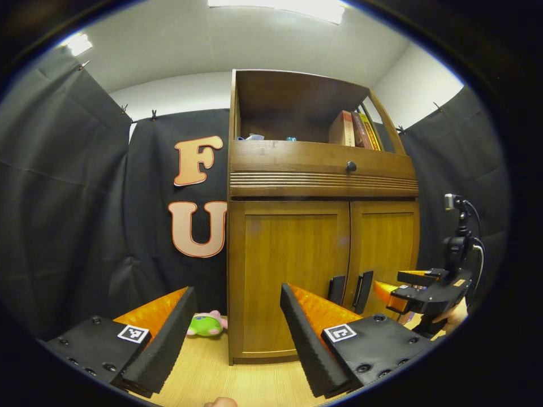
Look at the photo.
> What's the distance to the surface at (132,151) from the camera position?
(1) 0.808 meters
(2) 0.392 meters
1
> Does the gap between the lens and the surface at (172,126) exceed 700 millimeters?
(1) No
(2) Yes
2
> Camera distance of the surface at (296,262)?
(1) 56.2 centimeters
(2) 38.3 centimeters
2
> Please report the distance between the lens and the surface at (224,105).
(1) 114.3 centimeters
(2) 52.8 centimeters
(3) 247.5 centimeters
1
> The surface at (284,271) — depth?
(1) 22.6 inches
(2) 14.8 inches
2
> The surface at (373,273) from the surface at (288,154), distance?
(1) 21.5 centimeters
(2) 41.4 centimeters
2
